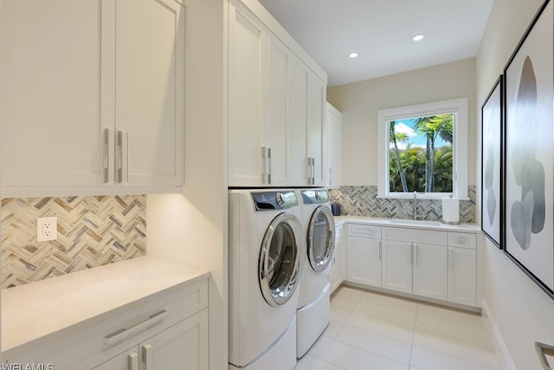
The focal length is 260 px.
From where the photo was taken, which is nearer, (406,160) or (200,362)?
(200,362)

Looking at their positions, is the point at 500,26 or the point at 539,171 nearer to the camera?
the point at 539,171

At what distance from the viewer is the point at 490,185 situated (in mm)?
2002

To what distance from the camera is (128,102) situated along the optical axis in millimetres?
1257

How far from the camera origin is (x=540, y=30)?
3.59ft

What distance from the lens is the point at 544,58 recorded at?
1049 millimetres

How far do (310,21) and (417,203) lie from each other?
2.59 m

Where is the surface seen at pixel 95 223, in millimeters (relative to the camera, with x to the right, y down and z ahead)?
(-1070, 230, 1530)

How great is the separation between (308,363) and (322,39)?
9.81 feet

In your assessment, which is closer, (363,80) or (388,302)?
(388,302)

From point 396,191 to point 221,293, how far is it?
303cm

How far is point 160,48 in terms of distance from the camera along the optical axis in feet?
4.59

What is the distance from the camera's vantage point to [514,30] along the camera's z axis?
1.56m

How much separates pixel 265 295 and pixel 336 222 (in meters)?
1.87

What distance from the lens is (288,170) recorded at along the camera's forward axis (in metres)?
1.99

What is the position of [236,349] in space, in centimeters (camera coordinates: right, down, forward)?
(-22, 90, 140)

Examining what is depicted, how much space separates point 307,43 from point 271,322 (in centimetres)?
269

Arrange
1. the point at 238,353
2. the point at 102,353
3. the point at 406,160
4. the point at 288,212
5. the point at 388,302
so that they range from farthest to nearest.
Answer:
1. the point at 406,160
2. the point at 388,302
3. the point at 288,212
4. the point at 238,353
5. the point at 102,353

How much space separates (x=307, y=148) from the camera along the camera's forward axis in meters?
2.28

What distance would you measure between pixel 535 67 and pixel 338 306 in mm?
2593

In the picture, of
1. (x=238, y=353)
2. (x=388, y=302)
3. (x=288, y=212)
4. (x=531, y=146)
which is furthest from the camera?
(x=388, y=302)

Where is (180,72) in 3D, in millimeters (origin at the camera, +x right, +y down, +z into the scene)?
(-562, -657, 1510)

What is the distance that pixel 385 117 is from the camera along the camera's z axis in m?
3.61
